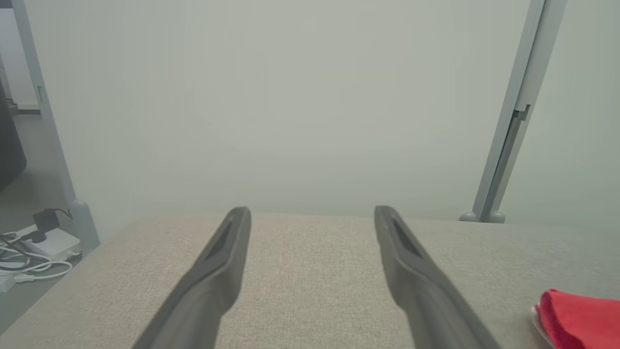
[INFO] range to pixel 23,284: 94.6 cm.
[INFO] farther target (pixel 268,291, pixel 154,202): Pixel 154,202.
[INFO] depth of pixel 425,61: 65.6 cm.
